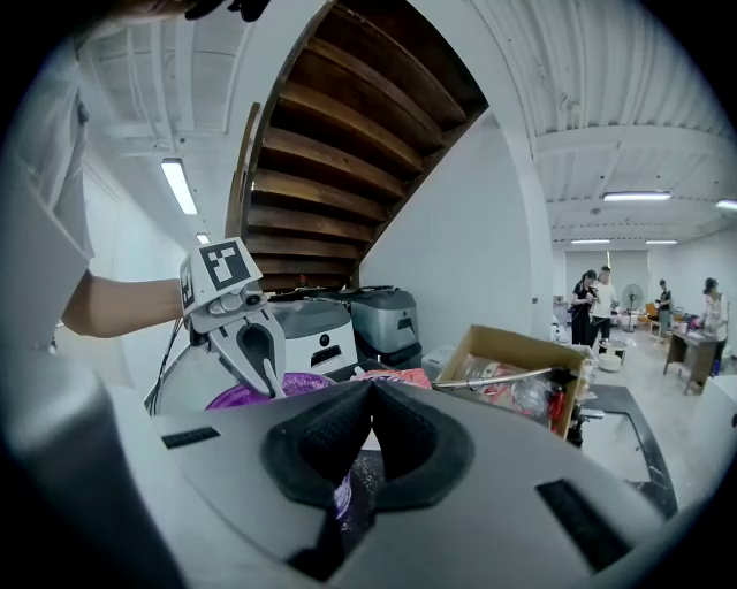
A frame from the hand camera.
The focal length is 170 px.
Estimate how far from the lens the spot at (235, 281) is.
6.6in

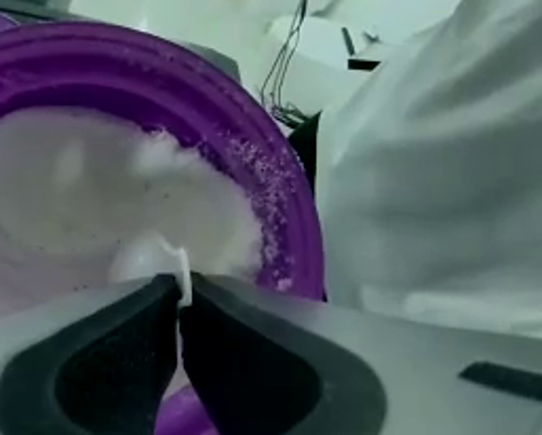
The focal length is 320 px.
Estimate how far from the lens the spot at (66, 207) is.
5.2in

